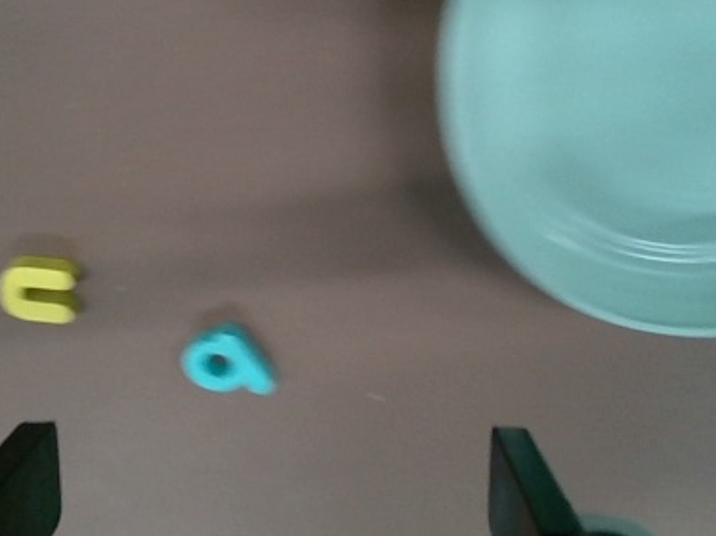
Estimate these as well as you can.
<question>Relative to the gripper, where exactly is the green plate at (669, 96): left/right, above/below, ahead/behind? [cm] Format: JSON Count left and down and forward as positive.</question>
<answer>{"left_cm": -11.9, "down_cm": -7.6, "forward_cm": 7.7}</answer>
